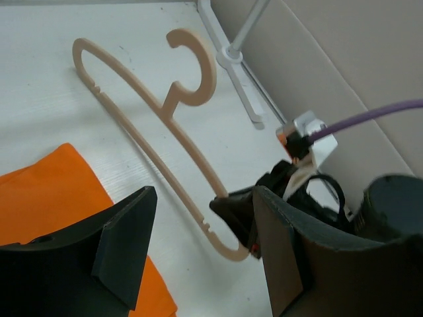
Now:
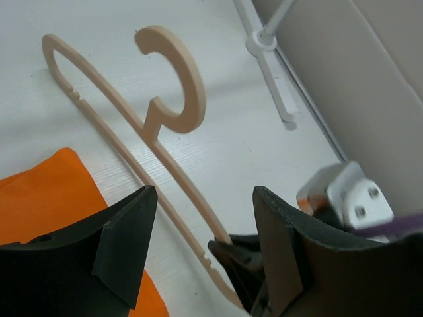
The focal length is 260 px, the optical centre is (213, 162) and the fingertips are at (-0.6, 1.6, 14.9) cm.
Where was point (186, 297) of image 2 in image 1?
[183, 270]
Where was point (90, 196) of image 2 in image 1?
[89, 187]
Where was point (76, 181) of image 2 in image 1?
[76, 174]
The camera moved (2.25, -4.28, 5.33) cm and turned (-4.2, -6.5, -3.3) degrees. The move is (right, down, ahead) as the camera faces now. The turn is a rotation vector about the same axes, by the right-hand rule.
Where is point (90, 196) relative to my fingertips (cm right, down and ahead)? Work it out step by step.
Match in image 1: (89, 187)
Lens distortion: small
Corrected for the turn = (89, 187) rotated by (4.2, 6.5, 3.3) degrees = (123, 161)
Parallax in y = 161 − 196 = -35 px
Pixels from centre = 161 − 162 = -1 px
Depth = (focal length × move down − pixels from centre × move ahead) / parallax = (260 × (-4.28) − (-1) × 5.33) / (-35) = (-1112.8 − (-5.33)) / (-35) = -1107.47 / (-35) = 31.6 cm
Right of the camera ≈ -15.1 cm
Down from the camera ≈ 4.2 cm
Offset = (right, down, depth) − fingertips = (-15.1, 4.2, 31.6) − (-0.6, 1.6, 14.9) = (-14.5, 2.6, 16.7) cm
Between the fingers? no
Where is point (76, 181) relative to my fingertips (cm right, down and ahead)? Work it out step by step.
Match in image 1: (76, 174)
Lens distortion: small
Corrected for the turn = (76, 174) rotated by (4.2, 6.5, 3.3) degrees = (112, 148)
Parallax in x = 112 − 76 = 36 px
Pixels from centre = 112 − 213 = -101 px
Depth = (focal length × move right − pixels from centre × move ahead) / parallax = (260 × 2.25 − (-101) × 5.33) / 36 = (585 − (-538.33)) / 36 = 1123.33 / 36 = 31.2 cm
Right of the camera ≈ -16.7 cm
Down from the camera ≈ 2.4 cm
Offset = (right, down, depth) − fingertips = (-16.7, 2.4, 31.2) − (-0.6, 1.6, 14.9) = (-16.1, 0.8, 16.3) cm
Between the fingers? no
